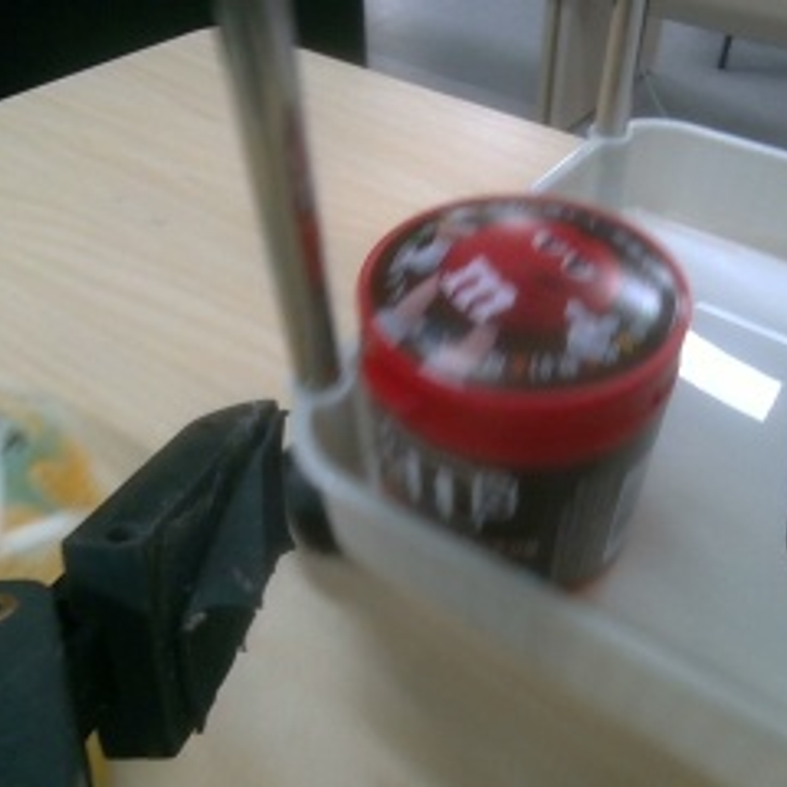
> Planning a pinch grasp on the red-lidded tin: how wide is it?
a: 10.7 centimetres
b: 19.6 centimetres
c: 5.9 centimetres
c: 5.9 centimetres
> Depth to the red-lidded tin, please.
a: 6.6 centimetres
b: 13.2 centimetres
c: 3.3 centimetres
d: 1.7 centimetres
b: 13.2 centimetres
